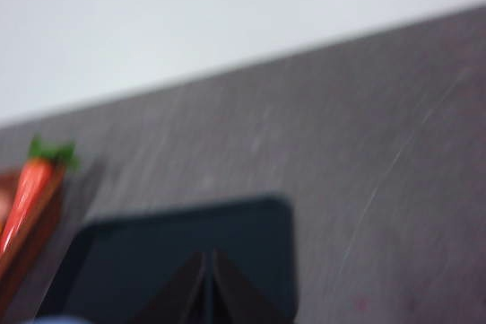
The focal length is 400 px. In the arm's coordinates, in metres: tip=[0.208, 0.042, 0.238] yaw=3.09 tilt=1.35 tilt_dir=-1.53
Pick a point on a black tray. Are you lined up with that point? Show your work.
Black tray: at (118, 262)
Going straight down, the gripper lands: below the image
Gap right in the image: about -0.180 m
Gap up in the image: about 0.222 m
Image right, in the arm's axes = (cos(yaw), sin(yaw)) = (cos(3.09), sin(3.09)) = (-0.999, 0.052)
Image up, in the arm's axes = (-sin(yaw), cos(yaw)) = (-0.052, -0.999)
Move = gap right * image right + gap up * image up = -0.180 * (-0.999, 0.052) + 0.222 * (-0.052, -0.999) = (0.168, -0.231) m
Target = tip + move = (0.208, 0.042) + (0.168, -0.231) = (0.376, -0.189) m
Distance to move = sqrt(0.168^2 + (-0.231)^2) = 0.286 m
Lined up (within 0.02 m)? 0.286 >= 0.02, so no
